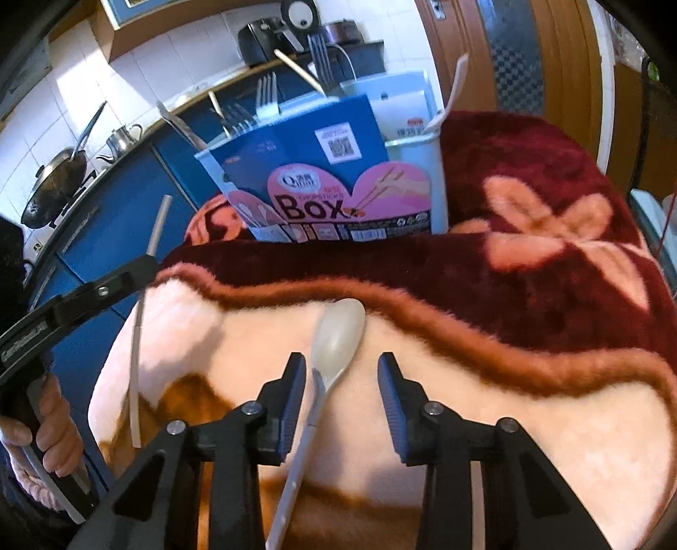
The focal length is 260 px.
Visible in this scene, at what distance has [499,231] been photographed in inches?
7.02

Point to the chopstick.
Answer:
(158, 229)

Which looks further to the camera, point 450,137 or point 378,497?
point 450,137

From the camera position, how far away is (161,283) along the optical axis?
0.28 m

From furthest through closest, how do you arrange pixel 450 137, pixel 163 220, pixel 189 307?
pixel 450 137, pixel 189 307, pixel 163 220

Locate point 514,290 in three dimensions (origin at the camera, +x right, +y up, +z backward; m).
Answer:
(0.104, 0.002, -0.129)

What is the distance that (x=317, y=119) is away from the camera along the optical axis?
11.6 centimetres

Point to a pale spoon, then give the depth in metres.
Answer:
(339, 330), 0.143 metres

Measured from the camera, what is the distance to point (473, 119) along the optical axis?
0.946ft

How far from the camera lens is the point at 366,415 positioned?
0.389 ft

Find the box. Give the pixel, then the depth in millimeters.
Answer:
[436, 169], 143 millimeters

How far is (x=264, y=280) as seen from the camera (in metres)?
0.20

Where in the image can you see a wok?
(55,186)

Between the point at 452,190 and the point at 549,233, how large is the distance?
0.10 m

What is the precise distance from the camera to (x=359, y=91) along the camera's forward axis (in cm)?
15.2

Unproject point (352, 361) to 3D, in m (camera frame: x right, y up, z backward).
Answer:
(0.007, -0.037, -0.138)

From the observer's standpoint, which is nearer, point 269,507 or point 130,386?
point 269,507

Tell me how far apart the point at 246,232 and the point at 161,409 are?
0.22 meters

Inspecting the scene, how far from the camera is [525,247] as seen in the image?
0.460ft

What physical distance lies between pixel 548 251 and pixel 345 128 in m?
0.15

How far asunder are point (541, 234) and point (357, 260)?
0.16 m
